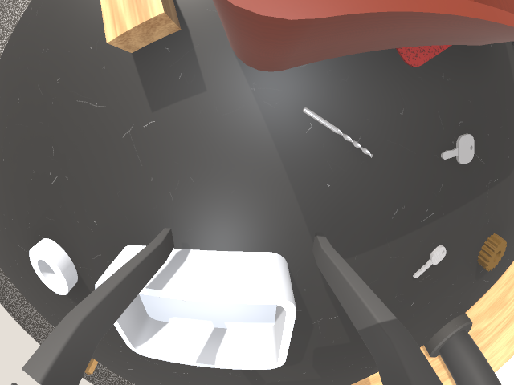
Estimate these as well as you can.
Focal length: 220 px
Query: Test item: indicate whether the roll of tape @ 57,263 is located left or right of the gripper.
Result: Left!
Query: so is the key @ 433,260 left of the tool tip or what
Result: no
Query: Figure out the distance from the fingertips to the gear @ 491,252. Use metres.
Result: My estimate: 0.28 m.
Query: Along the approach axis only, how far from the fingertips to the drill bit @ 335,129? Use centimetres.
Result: Something like 1 cm.
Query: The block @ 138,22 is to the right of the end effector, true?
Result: no
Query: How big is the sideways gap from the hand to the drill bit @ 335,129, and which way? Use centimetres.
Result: Maybe 6 cm to the right.
